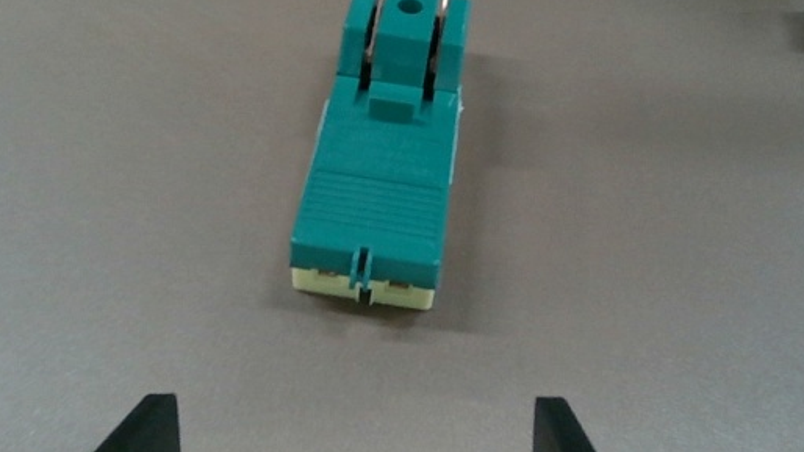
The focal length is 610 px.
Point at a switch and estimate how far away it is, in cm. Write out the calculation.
Location: (387, 157)
Opposite edges: (323, 107), (458, 125)
Apparent size = √((458 - 323)² + (125 - 107)²) = 136 px
Actual size ≈ 4.4 cm
Depth = focal length × actual size / apparent size = 610 × 4.4 / 136 = 19.7 cm
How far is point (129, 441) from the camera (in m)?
0.12
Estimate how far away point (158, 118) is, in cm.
23.1
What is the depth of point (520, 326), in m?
0.19
